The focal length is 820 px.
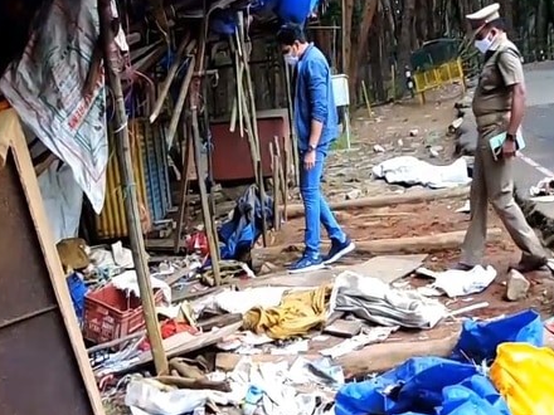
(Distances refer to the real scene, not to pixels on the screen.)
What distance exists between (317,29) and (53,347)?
1429 cm

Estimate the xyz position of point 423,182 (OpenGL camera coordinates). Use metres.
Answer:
(1.94, 0.32, -10.92)

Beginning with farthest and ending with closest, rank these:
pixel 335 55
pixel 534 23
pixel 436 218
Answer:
pixel 534 23 → pixel 335 55 → pixel 436 218

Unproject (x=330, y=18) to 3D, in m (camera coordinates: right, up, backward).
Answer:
(1.22, 4.29, -18.96)

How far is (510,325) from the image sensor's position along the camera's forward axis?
4588mm

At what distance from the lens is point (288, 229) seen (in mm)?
9563

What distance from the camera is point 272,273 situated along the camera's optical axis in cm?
758

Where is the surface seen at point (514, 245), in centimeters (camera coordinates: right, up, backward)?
(218, -35, -753)

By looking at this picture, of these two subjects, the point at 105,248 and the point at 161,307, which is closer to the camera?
the point at 161,307

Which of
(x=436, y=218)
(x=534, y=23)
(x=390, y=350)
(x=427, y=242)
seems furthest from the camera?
(x=534, y=23)

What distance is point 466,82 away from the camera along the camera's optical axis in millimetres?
20948

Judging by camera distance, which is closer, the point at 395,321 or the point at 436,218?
the point at 395,321

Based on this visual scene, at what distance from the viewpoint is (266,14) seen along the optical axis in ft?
31.3

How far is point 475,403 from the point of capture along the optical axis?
3.20 metres

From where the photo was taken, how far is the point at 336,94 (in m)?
14.2

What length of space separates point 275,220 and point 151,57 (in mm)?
2533

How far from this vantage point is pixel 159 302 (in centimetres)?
647

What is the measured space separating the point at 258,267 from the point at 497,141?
8.75 ft

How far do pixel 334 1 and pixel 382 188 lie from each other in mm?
9019

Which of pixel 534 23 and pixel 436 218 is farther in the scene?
pixel 534 23

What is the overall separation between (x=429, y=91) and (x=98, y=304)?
621 inches

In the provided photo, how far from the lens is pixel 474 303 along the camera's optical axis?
609 cm

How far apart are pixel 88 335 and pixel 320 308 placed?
167cm
